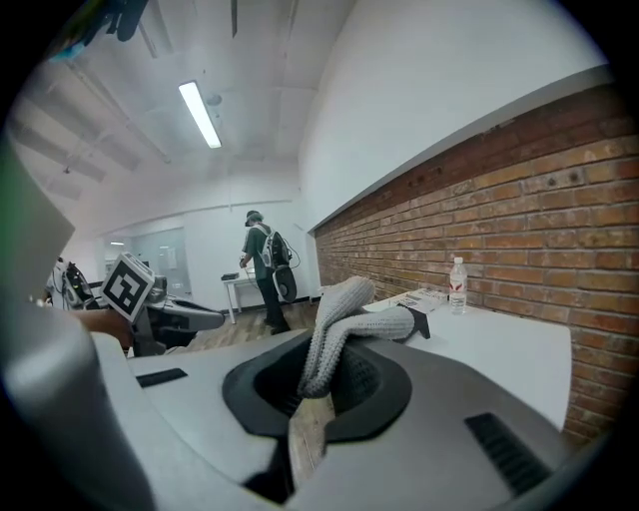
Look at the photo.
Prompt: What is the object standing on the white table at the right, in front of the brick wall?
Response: It is a clear plastic bottle with a white cap.

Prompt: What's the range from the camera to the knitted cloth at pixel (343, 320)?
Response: Depth: 0.09 metres.

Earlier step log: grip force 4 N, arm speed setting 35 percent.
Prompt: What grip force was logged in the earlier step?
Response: The logged grip force was 4 N.

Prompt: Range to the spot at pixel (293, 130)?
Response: Looks like 2.18 metres.

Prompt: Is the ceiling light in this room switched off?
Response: No, the ceiling light is on.

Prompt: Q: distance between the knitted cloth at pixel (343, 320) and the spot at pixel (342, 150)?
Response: approx 1.42 metres

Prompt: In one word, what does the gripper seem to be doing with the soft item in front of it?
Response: Grasping

